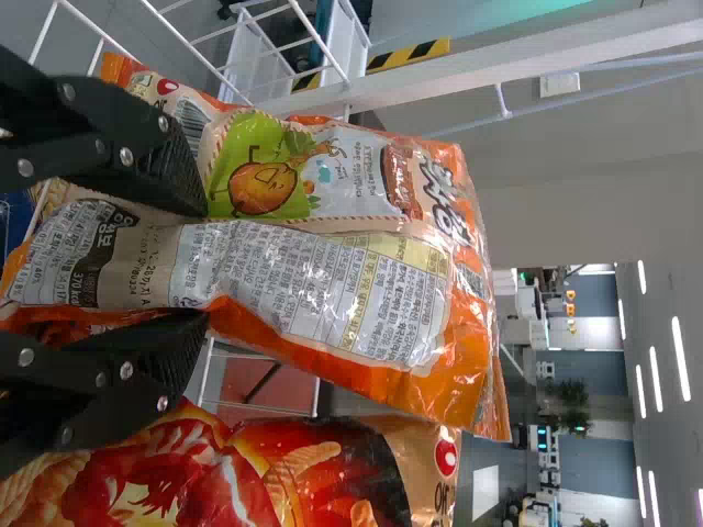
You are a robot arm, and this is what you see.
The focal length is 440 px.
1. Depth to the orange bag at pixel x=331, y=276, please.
15.4 centimetres
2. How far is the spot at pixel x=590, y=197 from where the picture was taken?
138.9 centimetres
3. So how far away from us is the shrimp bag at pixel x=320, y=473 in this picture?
15.3 centimetres
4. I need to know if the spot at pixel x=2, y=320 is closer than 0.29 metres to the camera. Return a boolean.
true
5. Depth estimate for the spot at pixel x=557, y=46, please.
21.9 centimetres
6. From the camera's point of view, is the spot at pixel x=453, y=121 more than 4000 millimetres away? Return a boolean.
false
